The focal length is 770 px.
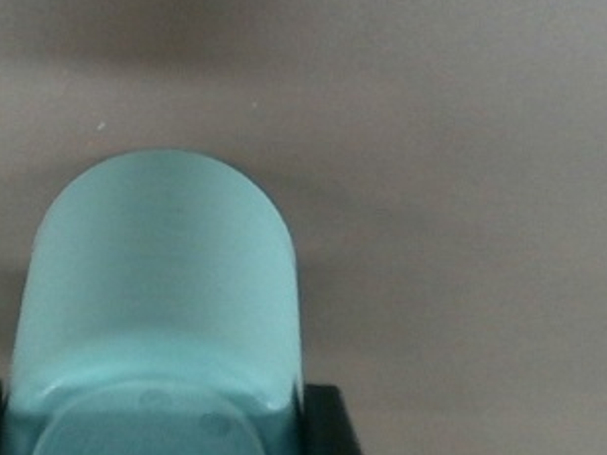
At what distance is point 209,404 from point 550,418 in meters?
0.146

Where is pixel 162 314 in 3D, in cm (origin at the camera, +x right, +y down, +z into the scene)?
(-2.6, 1.6, 14.3)

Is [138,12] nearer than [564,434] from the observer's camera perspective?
Yes

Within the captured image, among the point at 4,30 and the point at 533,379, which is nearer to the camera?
the point at 4,30

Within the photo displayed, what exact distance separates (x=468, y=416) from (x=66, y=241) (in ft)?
0.453

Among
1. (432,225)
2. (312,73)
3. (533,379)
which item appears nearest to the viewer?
(312,73)

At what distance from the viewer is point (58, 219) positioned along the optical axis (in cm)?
18.3

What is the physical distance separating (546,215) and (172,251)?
0.114 metres

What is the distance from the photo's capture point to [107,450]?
0.138m

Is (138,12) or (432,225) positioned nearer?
(138,12)

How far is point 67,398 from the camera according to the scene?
0.440ft

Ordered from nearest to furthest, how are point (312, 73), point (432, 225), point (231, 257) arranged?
point (231, 257) → point (312, 73) → point (432, 225)

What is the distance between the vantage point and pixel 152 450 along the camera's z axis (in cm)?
13.9

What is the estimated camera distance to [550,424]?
0.250 meters

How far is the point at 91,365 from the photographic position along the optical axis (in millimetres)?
134

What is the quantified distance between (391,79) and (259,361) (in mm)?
90

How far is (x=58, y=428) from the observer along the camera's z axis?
13.6 centimetres

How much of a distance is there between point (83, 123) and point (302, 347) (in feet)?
0.297

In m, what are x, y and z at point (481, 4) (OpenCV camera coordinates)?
(0.045, -0.057, 0.197)

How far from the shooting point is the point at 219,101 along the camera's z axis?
196 mm

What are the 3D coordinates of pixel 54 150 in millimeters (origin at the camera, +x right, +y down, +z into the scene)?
(-66, -20, 194)

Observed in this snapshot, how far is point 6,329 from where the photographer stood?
0.212m

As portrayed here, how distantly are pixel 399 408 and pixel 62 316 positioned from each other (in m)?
0.126
